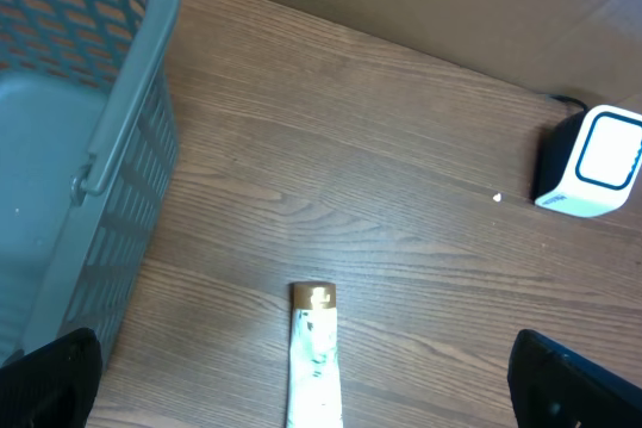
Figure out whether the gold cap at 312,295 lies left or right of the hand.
Right
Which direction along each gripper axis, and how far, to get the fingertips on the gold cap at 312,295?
1.4 cm right, then 19.7 cm down, then 27.6 cm forward
